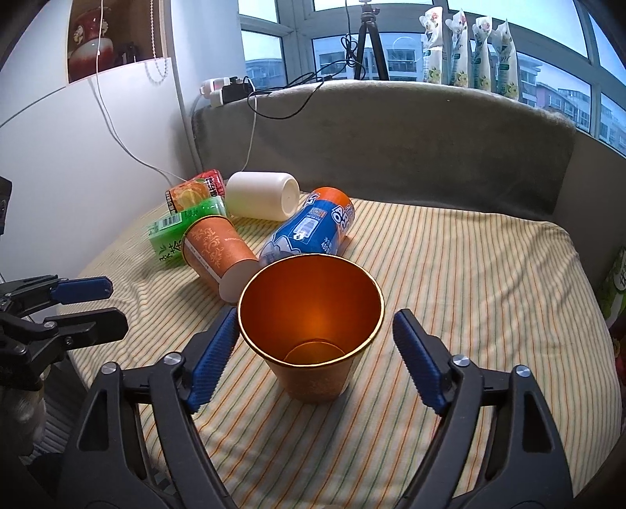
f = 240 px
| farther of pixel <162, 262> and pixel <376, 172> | Pixel <376, 172> |
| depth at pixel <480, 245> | 25cm |
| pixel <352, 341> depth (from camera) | 14cm |
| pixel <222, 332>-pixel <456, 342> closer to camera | Pixel <222, 332> |
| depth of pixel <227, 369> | 17cm |
